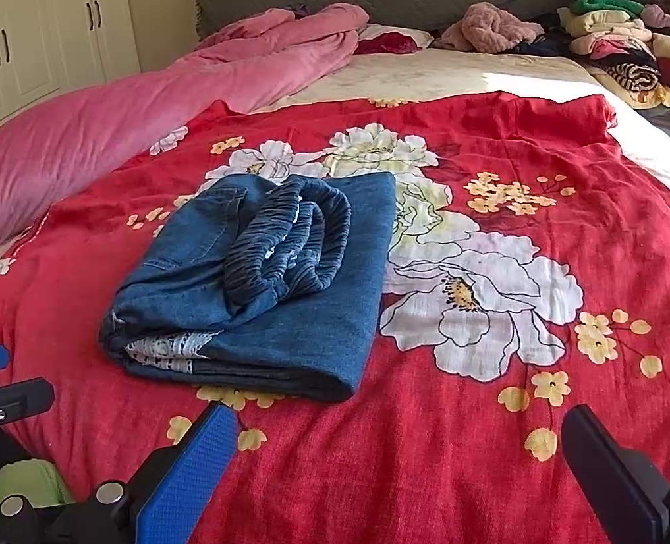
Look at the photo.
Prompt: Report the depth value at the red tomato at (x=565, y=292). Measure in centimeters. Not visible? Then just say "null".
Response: null

Prompt: Let me know whether the pink duvet at (x=74, y=138) is farther from the camera than 24 cm. Reply YES or NO. Not visible? Then just say "null".
Response: YES

Prompt: Point to the pants. Not visible? Then just say "null".
Response: (x=265, y=283)

